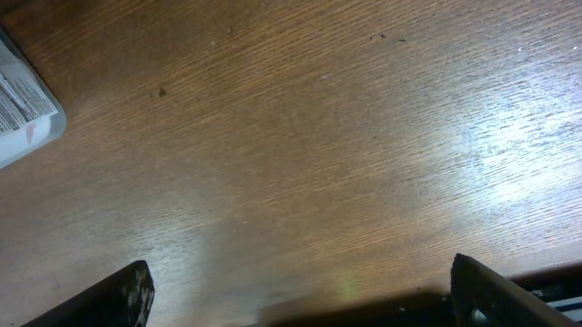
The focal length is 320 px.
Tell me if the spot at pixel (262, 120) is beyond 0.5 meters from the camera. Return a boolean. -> False
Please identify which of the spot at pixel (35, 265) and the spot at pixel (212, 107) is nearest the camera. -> spot at pixel (212, 107)
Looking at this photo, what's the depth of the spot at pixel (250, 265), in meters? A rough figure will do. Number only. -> 0.27
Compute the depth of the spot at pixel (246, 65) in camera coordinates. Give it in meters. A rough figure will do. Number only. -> 0.20
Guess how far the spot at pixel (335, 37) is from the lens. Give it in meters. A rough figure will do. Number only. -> 0.18
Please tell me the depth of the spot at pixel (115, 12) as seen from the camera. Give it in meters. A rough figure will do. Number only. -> 0.19
